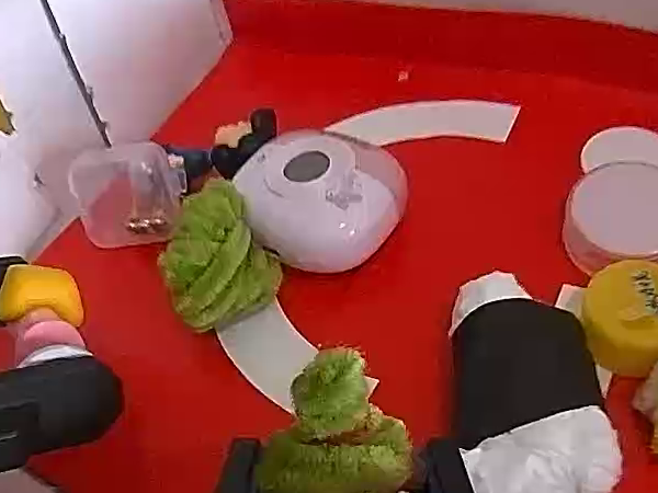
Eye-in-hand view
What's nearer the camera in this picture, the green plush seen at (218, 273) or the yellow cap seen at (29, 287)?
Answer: The nearer one is the yellow cap.
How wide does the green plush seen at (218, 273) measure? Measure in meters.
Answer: 0.026 m or so.
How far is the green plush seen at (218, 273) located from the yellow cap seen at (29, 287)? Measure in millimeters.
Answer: That's roughly 49 mm.
